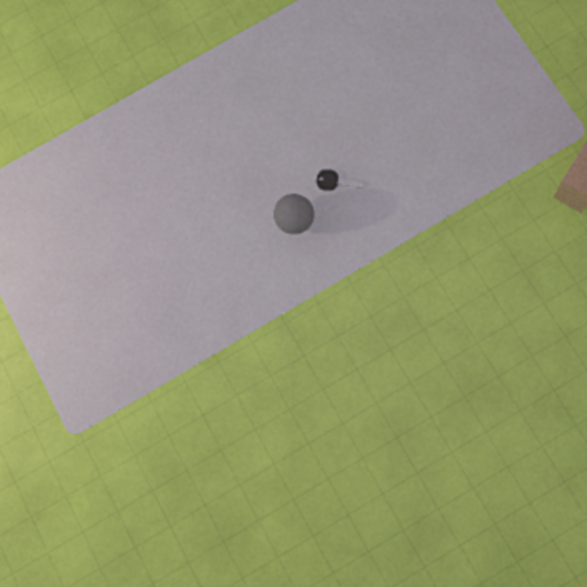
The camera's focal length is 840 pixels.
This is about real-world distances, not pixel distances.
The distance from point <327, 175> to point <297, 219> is 7 cm.
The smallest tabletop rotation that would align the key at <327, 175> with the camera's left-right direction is 12°.
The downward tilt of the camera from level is 76°.
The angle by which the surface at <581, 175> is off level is 0°.
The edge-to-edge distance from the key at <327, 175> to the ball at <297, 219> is 2 cm.
